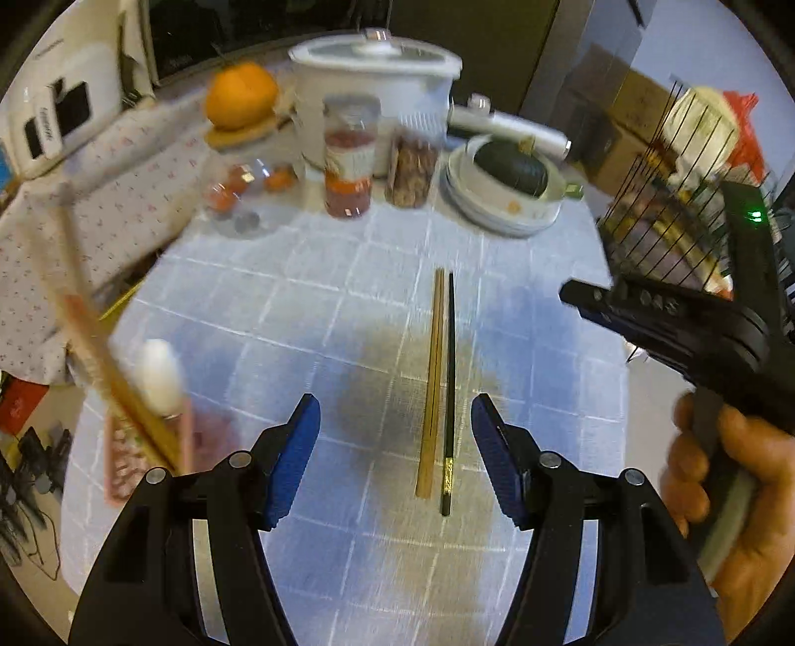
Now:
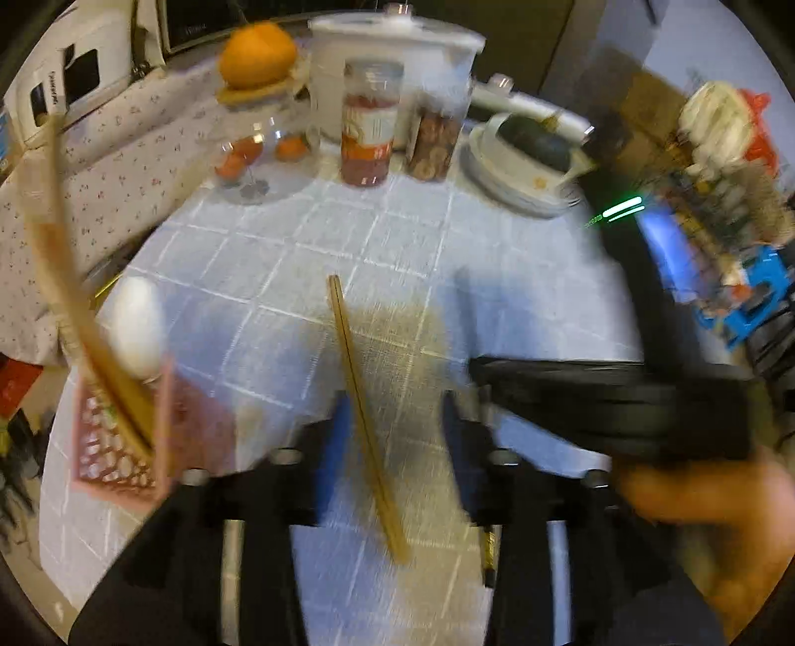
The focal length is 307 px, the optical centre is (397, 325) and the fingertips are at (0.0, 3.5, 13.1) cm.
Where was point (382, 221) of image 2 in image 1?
[365, 251]
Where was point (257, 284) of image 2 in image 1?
[254, 318]
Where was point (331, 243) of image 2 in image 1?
[319, 276]
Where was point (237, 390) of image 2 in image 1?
[241, 414]
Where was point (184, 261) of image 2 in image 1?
[186, 295]
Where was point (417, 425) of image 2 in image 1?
[397, 440]
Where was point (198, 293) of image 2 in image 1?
[201, 326]
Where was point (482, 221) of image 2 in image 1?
[459, 247]
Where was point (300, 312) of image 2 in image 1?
[293, 343]
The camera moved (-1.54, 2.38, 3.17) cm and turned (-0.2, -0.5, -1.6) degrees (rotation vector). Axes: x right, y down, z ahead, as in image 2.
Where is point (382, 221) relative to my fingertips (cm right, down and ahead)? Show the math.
Match in image 1: (365, 251)
Lens distortion: too large to triangulate
Estimated depth: about 30.5 cm
Right of the camera: about -1.5 cm
Down from the camera: about -10.8 cm
Offset = (right, down, depth) - fingertips = (-1.5, -10.8, 30.5) - (0.0, 3.5, 13.1) = (-1.5, -14.3, 17.4) cm
Would closing now pinch that exact spot? no
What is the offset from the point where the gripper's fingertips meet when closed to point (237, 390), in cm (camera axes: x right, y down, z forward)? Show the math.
Match in image 1: (241, 414)
Lens distortion: too large to triangulate
Estimated depth: about 20.6 cm
Right of the camera: about -12.2 cm
Down from the camera: about 4.9 cm
Offset = (right, down, depth) - fingertips = (-12.2, 4.9, 20.6) - (0.0, 3.5, 13.1) = (-12.2, 1.4, 7.5) cm
Would closing now pinch that exact spot? no
